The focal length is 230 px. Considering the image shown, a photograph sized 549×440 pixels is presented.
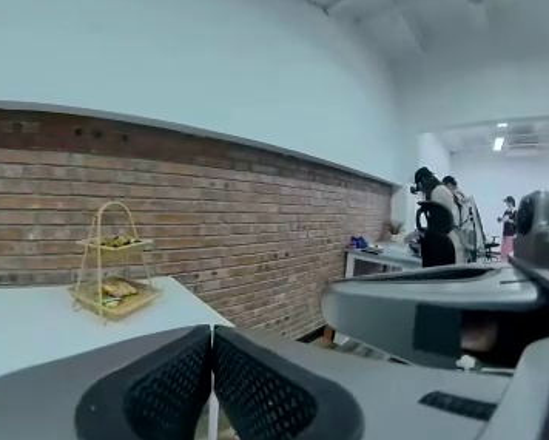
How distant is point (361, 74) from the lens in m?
2.04

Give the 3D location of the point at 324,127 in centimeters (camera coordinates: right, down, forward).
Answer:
(35.9, -62.3, 157.0)

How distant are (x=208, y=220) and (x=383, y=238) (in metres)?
2.39

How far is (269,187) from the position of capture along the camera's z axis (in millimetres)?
1401

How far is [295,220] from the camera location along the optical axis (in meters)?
1.60

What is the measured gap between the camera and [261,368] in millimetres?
76

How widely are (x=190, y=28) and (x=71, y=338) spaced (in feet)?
4.14

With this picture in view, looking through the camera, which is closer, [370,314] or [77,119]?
[370,314]

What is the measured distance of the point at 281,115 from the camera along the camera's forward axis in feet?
4.13

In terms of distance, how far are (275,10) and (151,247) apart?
5.259 feet

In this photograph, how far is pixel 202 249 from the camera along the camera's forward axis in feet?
3.62

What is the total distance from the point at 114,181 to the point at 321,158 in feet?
4.09

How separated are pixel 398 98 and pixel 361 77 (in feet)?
3.85

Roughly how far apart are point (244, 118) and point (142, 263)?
833 mm

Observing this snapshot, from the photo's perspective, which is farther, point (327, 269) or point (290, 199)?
point (327, 269)

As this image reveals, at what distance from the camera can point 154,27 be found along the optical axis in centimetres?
70.7

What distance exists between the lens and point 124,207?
819 millimetres

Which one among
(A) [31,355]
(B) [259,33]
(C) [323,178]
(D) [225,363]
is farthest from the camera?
(C) [323,178]

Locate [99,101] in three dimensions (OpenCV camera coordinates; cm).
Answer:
(-58.7, -42.6, 60.4)

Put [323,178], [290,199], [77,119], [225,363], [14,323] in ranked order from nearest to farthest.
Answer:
[225,363] → [14,323] → [77,119] → [290,199] → [323,178]

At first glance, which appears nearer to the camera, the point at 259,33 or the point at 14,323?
the point at 14,323

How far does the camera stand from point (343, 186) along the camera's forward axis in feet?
6.68

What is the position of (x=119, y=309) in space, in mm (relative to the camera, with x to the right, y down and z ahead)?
(-434, 270, 554)
